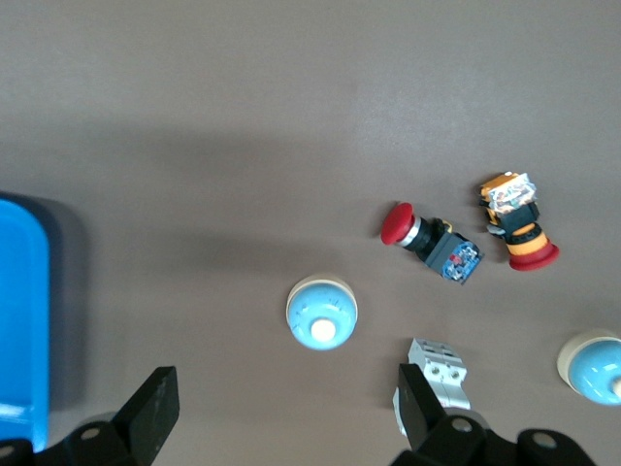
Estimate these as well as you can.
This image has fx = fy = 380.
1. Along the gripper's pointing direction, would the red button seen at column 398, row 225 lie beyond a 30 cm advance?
no
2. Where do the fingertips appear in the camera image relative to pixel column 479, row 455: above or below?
above
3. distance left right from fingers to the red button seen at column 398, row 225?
right: 7.9 cm
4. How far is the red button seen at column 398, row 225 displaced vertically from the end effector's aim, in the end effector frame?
up: 5.1 cm
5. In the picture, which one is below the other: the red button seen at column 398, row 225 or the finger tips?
the finger tips
